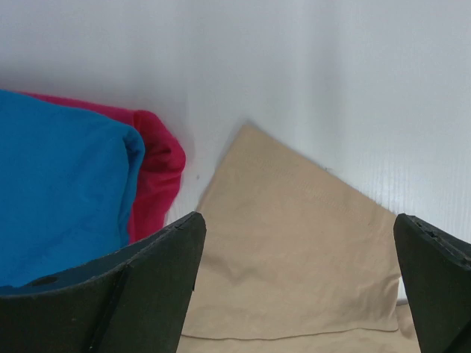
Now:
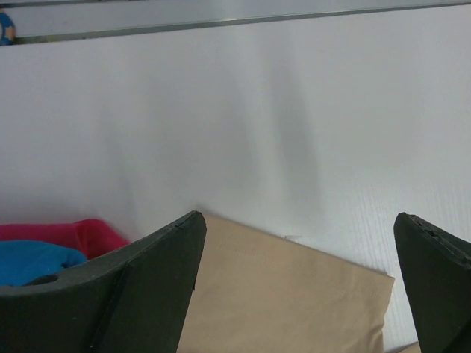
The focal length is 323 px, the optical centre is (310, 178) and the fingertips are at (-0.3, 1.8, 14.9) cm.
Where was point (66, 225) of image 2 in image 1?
[123, 109]
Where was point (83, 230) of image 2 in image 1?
[138, 118]
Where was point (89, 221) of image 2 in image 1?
[143, 111]
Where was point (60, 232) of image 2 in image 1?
[118, 114]
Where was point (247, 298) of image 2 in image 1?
[278, 219]
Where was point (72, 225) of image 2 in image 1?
[128, 110]
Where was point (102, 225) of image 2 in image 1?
[155, 118]
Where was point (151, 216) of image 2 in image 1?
[202, 120]
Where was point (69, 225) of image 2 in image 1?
[126, 110]
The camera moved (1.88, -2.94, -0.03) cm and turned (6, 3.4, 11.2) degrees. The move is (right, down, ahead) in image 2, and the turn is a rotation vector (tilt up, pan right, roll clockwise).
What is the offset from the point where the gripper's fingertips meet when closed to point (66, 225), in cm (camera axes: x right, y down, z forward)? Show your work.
Same point in image 1: (123, 109)
Lens distortion: small
Without the rotation = (123, 109) rotated by (-6, -3.4, -11.2) degrees = (92, 182)
Parallax in y = 182 − 225 = -43 px
Pixels from centre = 182 − 178 = 4 px
Depth = (focal length × move down − pixels from centre × move ahead) ÷ parallax = (323 × (-2.94) − 4 × (-0.03)) ÷ (-43) = (-949.62 − (-0.12)) ÷ (-43) = -949.5 ÷ (-43) = 22.1 cm
Right of the camera ≈ -16.9 cm
Down from the camera ≈ 3.2 cm
From the fingertips = (right, down, depth) − fingertips = (-16.9, 3.2, 22.1) − (-0.3, 1.8, 14.9) = (-16.6, 1.4, 7.2) cm
Would the fingertips close on that exact spot? no
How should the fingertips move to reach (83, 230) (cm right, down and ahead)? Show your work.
Same point in image 1: (138, 118)
Lens distortion: small
Without the rotation = (138, 118) rotated by (-6, -3.4, -11.2) degrees = (109, 188)
Parallax in y = 188 − 230 = -42 px
Pixels from centre = 188 − 178 = 10 px
Depth = (focal length × move down − pixels from centre × move ahead) ÷ parallax = (323 × (-2.94) − 10 × (-0.03)) ÷ (-42) = (-949.62 − (-0.3)) ÷ (-42) = -949.32 ÷ (-42) = 22.6 cm
Right of the camera ≈ -16.1 cm
Down from the camera ≈ 3.6 cm
From the fingertips = (right, down, depth) − fingertips = (-16.1, 3.6, 22.6) − (-0.3, 1.8, 14.9) = (-15.8, 1.8, 7.7) cm
Would the fingertips close on that exact spot? no
